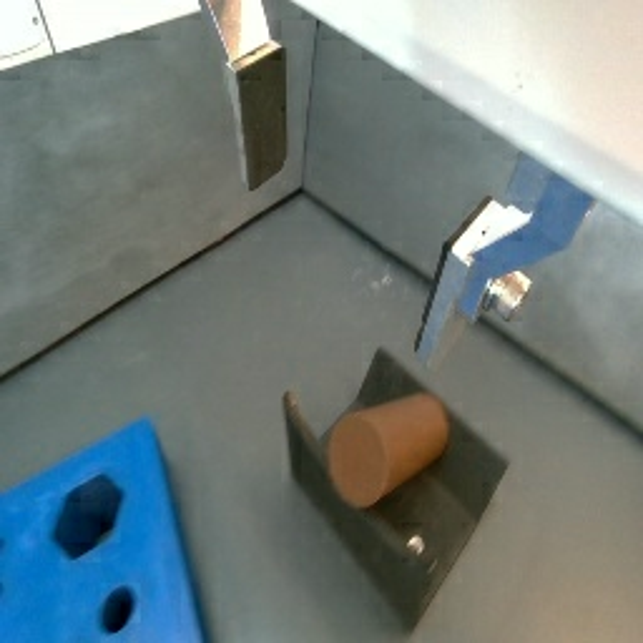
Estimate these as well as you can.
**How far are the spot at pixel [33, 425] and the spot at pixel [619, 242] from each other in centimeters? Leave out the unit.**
53.2

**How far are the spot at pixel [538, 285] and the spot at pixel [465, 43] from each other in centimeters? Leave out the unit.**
35.2

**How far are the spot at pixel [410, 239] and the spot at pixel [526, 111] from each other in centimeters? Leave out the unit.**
39.1

